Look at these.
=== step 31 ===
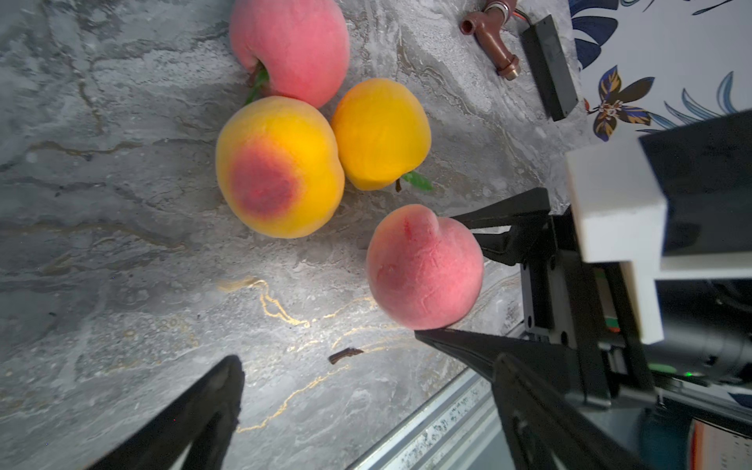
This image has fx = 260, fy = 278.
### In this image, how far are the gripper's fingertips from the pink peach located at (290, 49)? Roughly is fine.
162 millimetres.

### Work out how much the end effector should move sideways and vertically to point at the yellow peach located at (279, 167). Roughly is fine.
Left by 47 millimetres, up by 50 millimetres.

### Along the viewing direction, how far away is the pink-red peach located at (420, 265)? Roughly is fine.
150 millimetres.

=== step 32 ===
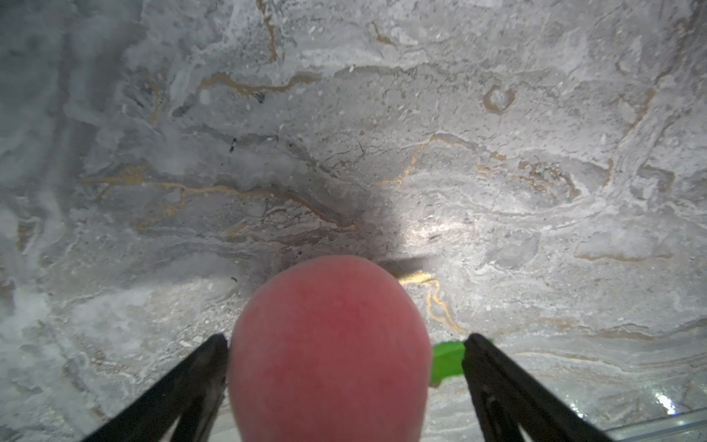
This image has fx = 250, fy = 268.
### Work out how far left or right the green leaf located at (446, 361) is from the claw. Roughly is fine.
Right by 61 millimetres.

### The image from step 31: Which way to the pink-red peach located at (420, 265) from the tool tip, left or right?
Right.

